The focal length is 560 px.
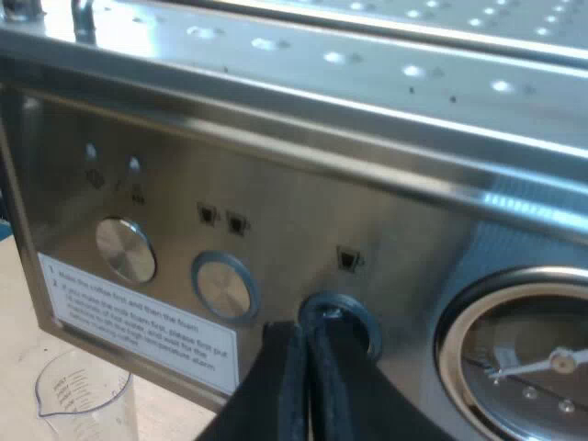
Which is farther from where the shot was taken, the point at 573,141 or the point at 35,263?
the point at 35,263

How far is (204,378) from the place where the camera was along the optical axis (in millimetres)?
155

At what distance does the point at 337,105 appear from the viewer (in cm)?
10.5

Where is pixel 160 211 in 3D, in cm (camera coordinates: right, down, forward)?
(-3.4, -0.5, 13.4)

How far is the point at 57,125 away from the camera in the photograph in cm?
13.6

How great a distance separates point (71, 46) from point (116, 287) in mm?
64

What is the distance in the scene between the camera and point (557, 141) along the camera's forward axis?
9.4 centimetres

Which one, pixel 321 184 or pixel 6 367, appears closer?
pixel 321 184

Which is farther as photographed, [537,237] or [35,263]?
[35,263]

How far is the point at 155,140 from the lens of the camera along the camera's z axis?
0.124 m

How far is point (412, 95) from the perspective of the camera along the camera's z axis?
0.108m

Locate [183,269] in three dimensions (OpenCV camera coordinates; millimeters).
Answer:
(-29, 10, 139)

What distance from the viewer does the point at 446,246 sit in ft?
0.343

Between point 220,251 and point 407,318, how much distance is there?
0.045 meters

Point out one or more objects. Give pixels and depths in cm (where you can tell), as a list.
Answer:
- white instruction sticker (138, 317): 15.6 cm
- round pressure gauge (524, 358): 10.9 cm
- wooden worktop (18, 312): 52.1 cm
- clear measuring glass (83, 395)
- metal knob (126, 248): 14.5 cm
- brushed stainless-steel espresso machine (367, 211): 10.8 cm

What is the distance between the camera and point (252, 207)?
0.120m

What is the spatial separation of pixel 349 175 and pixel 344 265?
20 mm

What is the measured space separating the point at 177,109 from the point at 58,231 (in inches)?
2.43
